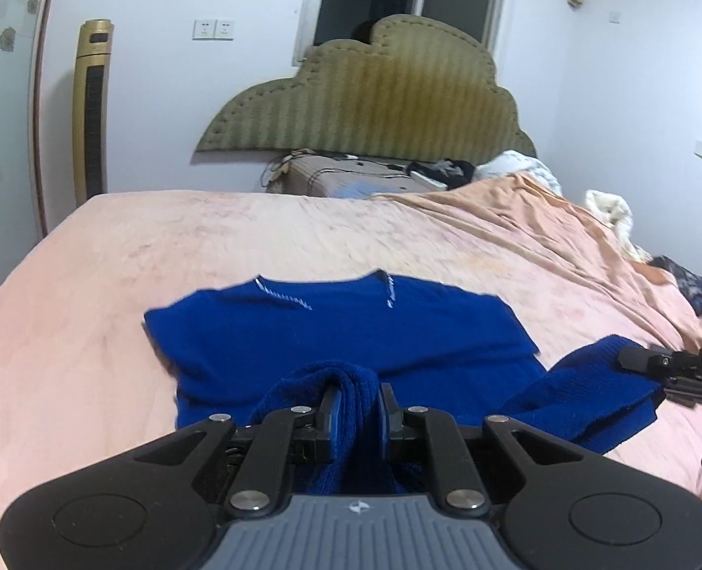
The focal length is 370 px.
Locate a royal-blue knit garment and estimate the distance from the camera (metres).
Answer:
[343,331], 0.440 metres

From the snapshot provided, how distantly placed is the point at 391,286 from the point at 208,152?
1287 millimetres

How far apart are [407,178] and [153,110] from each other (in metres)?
1.14

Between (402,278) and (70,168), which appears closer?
(402,278)

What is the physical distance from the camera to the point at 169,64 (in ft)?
3.92

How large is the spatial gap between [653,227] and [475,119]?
1.24 metres

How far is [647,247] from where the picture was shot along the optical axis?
1611mm

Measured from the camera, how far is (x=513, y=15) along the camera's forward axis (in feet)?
5.49

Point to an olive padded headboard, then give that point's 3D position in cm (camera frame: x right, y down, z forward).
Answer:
(387, 95), at (17.9, -94.8, 165.7)

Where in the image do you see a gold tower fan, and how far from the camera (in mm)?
(92,109), 946 mm

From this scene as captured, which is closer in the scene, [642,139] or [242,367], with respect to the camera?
[242,367]

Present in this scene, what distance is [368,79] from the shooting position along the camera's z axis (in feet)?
5.17

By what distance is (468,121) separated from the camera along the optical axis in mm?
1934

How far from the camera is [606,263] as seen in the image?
800mm

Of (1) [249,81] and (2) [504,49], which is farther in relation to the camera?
(2) [504,49]

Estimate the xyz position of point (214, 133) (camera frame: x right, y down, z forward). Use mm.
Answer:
(-584, -658, 1413)

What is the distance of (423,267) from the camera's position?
2.142ft

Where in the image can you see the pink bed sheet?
[117,272]

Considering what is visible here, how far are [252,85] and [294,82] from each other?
0.607 ft

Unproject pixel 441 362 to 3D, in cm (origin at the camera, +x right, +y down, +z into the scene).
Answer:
(10.6, 9.1, 41.8)

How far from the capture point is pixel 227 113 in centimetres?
139.5
